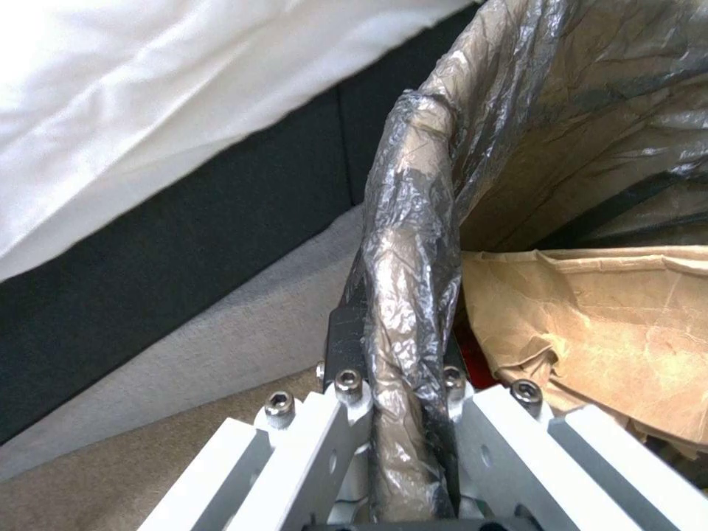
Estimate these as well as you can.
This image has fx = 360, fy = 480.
How far is pixel column 414, row 393 from where the picture was taken in cm? Digits only.
Answer:
10
how far pixel column 285, row 404 from pixel column 133, row 229
(in cm) Digits only.
Answer:
30
Can you tell how far pixel column 285, row 404 is from the camera in cm? Digits only.
Answer:
9
between pixel column 484, row 491 and pixel column 133, row 229 which is further from camera
Answer:
pixel column 133, row 229
Estimate depth: pixel column 291, row 507. (in cm) Digits only.
Answer:
7
What's nearer the camera in this picture, pixel column 307, row 186 or pixel column 439, row 399?
Answer:
pixel column 439, row 399
